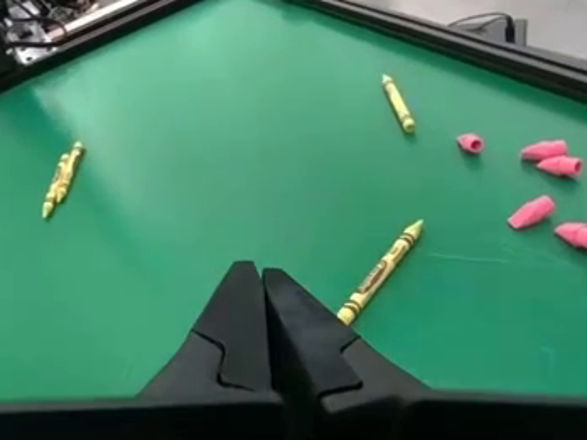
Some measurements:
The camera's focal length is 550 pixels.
Let me know the depth of the spot at pixel [59, 417]. (in inches)
=> around 1.4 inches
In the actual world, the spot at pixel [314, 408] is how far from the spot at pixel [44, 37]? (in inches)
=> around 32.8 inches
From where this photo was taken, how far away is the spot at pixel [31, 51]? (in inches)
=> around 28.9 inches
Is it the case that the spot at pixel [387, 302] lies farther from the camera than the spot at pixel [5, 73]?
=> no
Report the depth value at the spot at pixel [44, 37]. (in inches)
=> around 29.8 inches
how far is the spot at pixel [31, 51] from the spot at pixel [115, 289] in real life
(in inches)
=> around 20.7 inches
Find the depth of the spot at pixel [314, 408]. (in inches)
=> around 2.7 inches
how far away is the spot at pixel [115, 289] from the camera in this shot
(in inches)
=> around 14.9 inches
